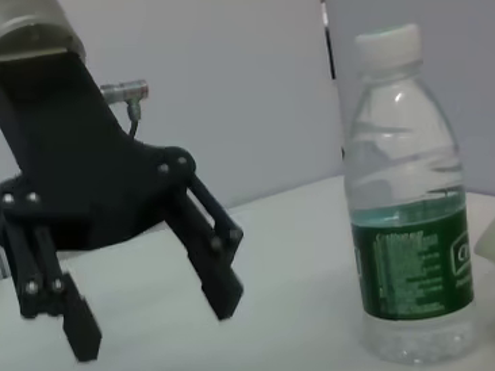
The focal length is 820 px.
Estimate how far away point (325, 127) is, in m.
0.91
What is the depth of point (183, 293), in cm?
66.6
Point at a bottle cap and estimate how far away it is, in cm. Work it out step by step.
Position in the image: (394, 48)
Edge pixels: (386, 30), (394, 66)
Apparent size = sqrt((394 - 386)^2 + (66 - 30)^2) = 37 px
Physical size ≈ 1.8 cm
Depth = focal length * physical size / apparent size = 820 * 1.8 / 37 = 39.9 cm
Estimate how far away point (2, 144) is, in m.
0.82
